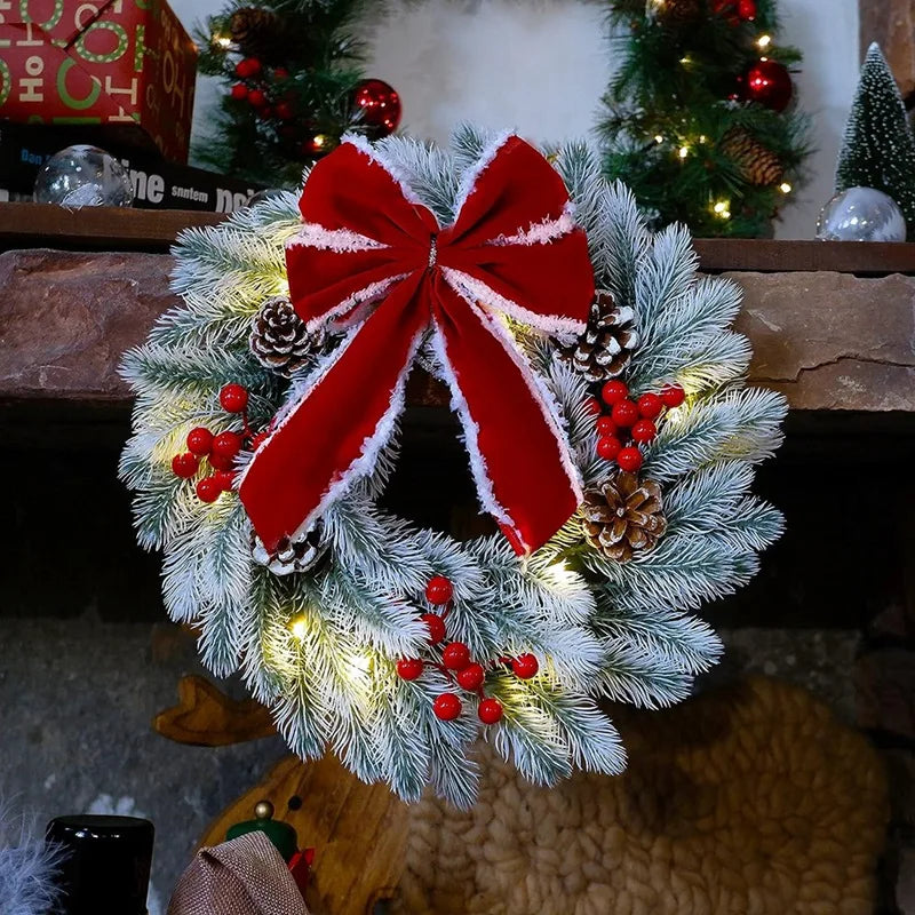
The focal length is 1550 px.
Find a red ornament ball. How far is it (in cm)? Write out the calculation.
Pixel: (378, 105)
Opposite edges: (364, 79), (392, 132)
Span in pixels = √((392 − 364)² + (132 − 79)²) = 60 px
True span ≈ 4.6 cm
Depth = focal length × true span / span in pixels = 1550 × 4.6 / 60 = 118.8 cm
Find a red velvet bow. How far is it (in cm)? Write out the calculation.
Pixel: (395, 315)
Opposite edges: (271, 548), (498, 143)
Span in pixels = √((498 − 271)² + (548 − 143)²) = 464 px
True span ≈ 27.1 cm
Depth = focal length × true span / span in pixels = 1550 × 27.1 / 464 = 90.5 cm
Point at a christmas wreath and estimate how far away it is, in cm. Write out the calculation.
Pixel: (515, 375)
Opposite edges: (309, 174), (611, 769)
Span in pixels = √((611 − 309)² + (769 − 174)²) = 667 px
True span ≈ 39.3 cm
Depth = focal length × true span / span in pixels = 1550 × 39.3 / 667 = 91.3 cm
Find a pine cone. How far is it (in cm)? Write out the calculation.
Pixel: (603, 341)
Opposite edges: (588, 380), (619, 307)
Span in pixels = √((619 − 588)² + (380 − 307)²) = 79 px
True span ≈ 4.7 cm
Depth = focal length × true span / span in pixels = 1550 × 4.7 / 79 = 92.2 cm
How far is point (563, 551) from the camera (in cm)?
93.3
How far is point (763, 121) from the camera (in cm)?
119.2
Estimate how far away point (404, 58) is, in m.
1.260
